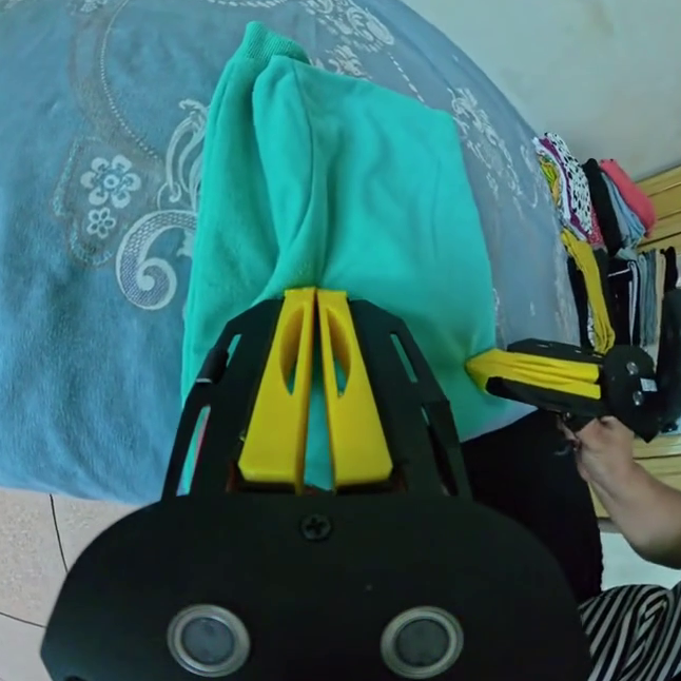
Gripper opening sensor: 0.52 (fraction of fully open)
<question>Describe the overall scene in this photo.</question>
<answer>A teal-green garment lies on a blue patterned cover, with two black grippers with yellow fingers touching it. A person's hand holds the gripper on the right, and piles of folded clothes sit on wooden shelving behind it. Part of a tiled floor shows at the lower left.</answer>
<question>In this picture, how far from the camera is the spot at [91, 417]?</question>
<answer>Roughly 14.0 cm from the viewpoint.</answer>
<question>The spot at [128, 138] or the spot at [549, 286]: which one is nearer the camera?</question>
<answer>That would be the spot at [128, 138].</answer>
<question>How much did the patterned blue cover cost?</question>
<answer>The photo can't tell that.</answer>
<question>Given the spot at [131, 382] and the spot at [463, 187], return the one closer to the camera.</question>
<answer>The spot at [131, 382], by the look of it.</answer>
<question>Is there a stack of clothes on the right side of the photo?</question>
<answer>Yes, folded clothes are piled up on the right.</answer>
<question>distance from camera to the green long sleeve at pixel [344, 198]?</question>
<answer>The camera is 22.8 cm from the green long sleeve at pixel [344, 198].</answer>
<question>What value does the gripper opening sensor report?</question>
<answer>0.52 of fully open.</answer>
